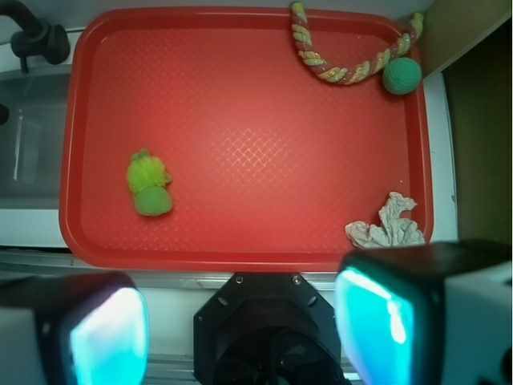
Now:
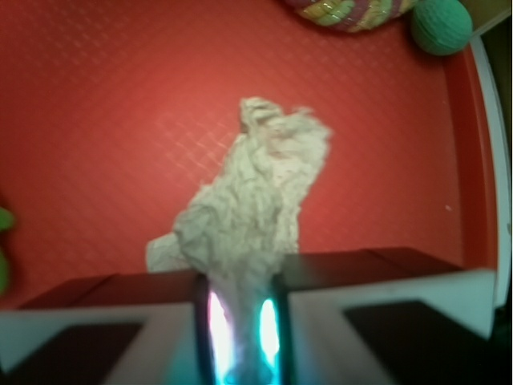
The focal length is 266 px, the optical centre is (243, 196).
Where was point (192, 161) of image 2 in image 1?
[260, 153]
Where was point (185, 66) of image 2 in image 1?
[257, 105]
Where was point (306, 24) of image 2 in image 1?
[321, 81]
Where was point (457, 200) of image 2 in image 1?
[409, 178]
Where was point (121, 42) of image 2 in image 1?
[224, 93]
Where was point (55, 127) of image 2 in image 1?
[192, 135]
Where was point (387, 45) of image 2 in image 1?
[368, 89]
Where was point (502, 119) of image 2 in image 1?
[449, 129]
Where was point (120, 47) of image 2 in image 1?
[224, 95]
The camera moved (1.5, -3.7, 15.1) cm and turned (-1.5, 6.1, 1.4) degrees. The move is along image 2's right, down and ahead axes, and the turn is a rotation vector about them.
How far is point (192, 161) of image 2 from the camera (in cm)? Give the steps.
Match in image 1: (260, 153)
Lens distortion: small
Without the rotation = (260, 153) rotated by (1.5, -6.1, -1.4) degrees = (231, 146)
Shift in x = 231 - 192 = 39 px
Pixels from centre = 231 - 243 = -12 px
Depth = (focal length × move right - pixels from centre × move ahead) / shift = (266 × 1.5 - (-12) × 15.1) / 39 = (399 - (-181.2)) / 39 = 580.2 / 39 = 14.9 cm
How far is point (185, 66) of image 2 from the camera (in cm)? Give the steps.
Match in image 1: (257, 105)
Lens distortion: small
Without the rotation = (257, 105) rotated by (1.5, -6.1, -1.4) degrees = (226, 97)
Shift in x = 226 - 185 = 41 px
Pixels from centre = 226 - 243 = -17 px
Depth = (focal length × move right - pixels from centre × move ahead) / shift = (266 × 1.5 - (-17) × 15.1) / 41 = (399 - (-256.7)) / 41 = 655.7 / 41 = 16.0 cm
